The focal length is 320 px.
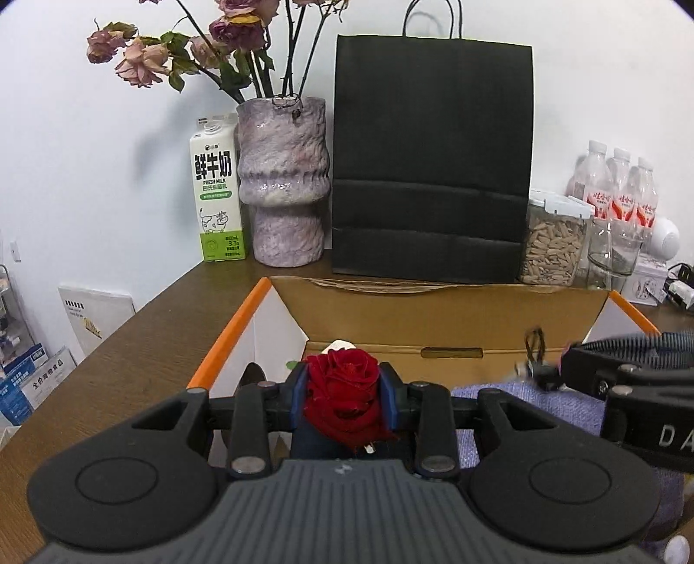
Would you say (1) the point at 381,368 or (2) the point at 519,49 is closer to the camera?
(1) the point at 381,368

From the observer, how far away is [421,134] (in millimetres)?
357

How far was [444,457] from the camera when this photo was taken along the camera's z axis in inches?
2.39

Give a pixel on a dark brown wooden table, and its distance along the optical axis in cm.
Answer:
[142,347], 29.0 cm

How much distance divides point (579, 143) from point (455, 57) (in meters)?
0.271

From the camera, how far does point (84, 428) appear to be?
18.4 centimetres

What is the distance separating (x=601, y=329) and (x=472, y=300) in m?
0.149

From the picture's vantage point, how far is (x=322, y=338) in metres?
0.289

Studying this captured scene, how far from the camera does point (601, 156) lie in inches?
14.18

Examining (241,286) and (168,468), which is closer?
(168,468)

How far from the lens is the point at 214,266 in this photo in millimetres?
480

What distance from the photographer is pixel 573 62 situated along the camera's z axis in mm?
328

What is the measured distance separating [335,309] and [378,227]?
0.180 metres

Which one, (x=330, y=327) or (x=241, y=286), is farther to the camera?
(x=241, y=286)

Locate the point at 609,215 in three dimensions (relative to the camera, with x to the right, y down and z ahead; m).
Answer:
(0.427, -0.120, 0.382)

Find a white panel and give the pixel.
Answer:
(93, 314)

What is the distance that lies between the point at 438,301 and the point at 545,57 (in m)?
0.460

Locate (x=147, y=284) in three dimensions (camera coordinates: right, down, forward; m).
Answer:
(-0.486, -0.014, 0.692)

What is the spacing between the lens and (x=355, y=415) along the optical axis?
0.414ft
